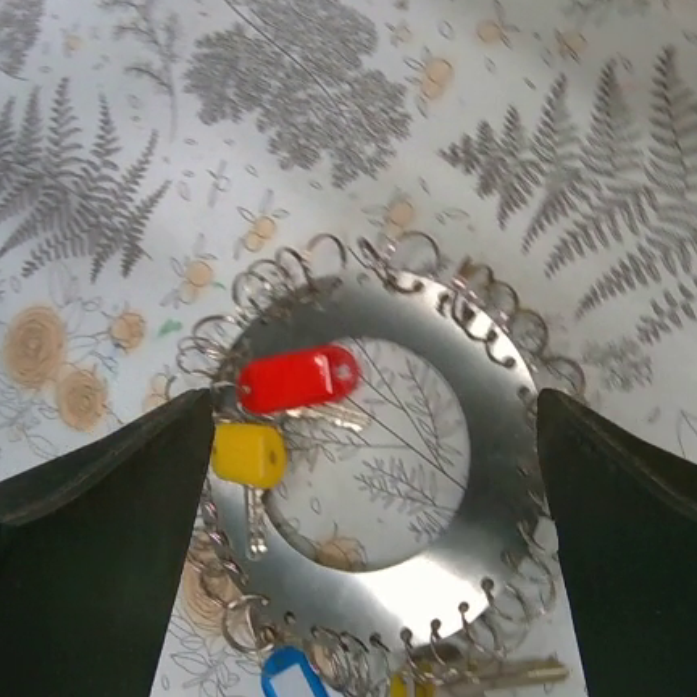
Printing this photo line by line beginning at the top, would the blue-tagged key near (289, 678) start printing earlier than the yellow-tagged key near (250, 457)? No
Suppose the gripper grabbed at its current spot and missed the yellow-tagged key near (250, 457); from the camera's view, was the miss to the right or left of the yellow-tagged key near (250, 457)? Right
